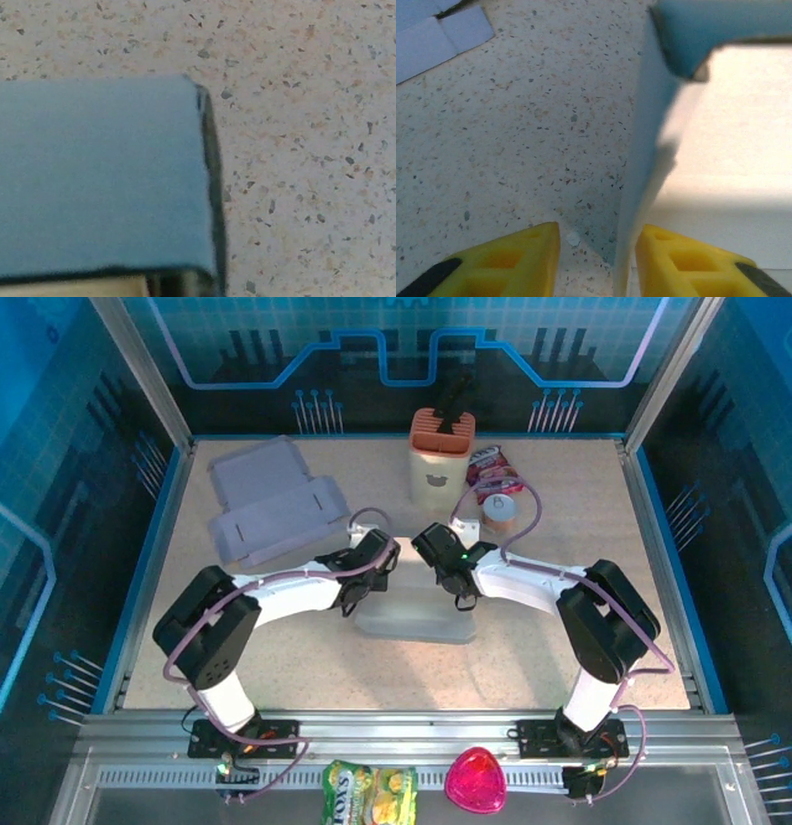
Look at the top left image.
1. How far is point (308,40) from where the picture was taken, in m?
0.181m.
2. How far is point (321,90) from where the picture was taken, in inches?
6.9in.
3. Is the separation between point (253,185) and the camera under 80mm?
No.
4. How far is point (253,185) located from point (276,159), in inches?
0.5in.
